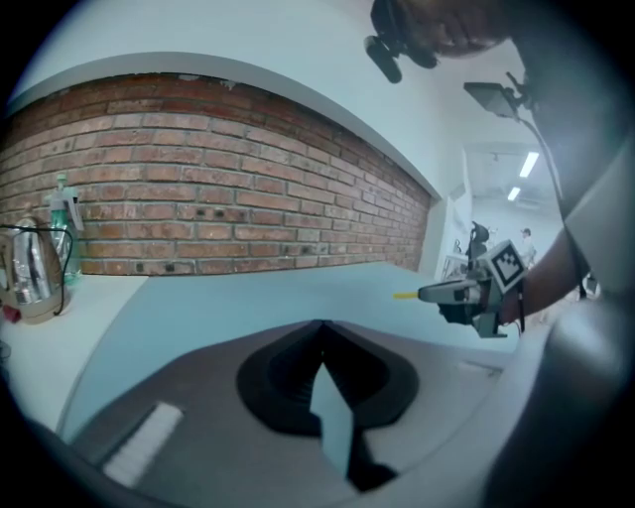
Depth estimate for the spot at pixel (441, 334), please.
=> 28.1 centimetres.
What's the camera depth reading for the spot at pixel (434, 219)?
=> 140.0 centimetres.
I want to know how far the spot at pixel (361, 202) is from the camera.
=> 76.6 centimetres.
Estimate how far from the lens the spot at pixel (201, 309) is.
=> 27.6 centimetres.
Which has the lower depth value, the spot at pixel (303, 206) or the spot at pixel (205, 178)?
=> The spot at pixel (205, 178).
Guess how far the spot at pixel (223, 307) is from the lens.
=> 30.4 centimetres.
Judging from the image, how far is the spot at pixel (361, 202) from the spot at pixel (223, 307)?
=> 75.2 centimetres.
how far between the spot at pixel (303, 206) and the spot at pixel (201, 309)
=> 47.6 centimetres.
